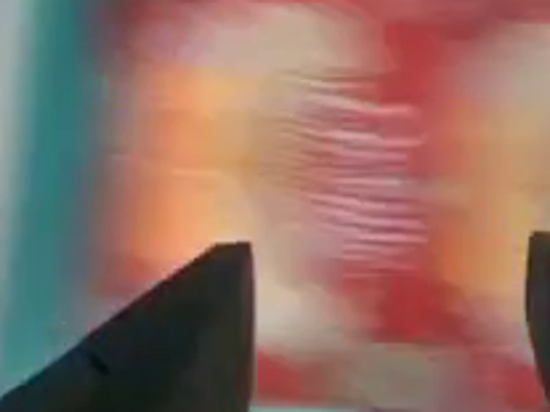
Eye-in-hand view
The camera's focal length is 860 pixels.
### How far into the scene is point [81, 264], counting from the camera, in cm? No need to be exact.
approx. 32 centimetres

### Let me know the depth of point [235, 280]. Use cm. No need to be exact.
approx. 10 centimetres

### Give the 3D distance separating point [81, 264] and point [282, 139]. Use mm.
approx. 88 millimetres

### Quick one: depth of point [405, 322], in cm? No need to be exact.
approx. 29 centimetres

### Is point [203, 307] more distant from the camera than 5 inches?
no

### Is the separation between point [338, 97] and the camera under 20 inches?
yes

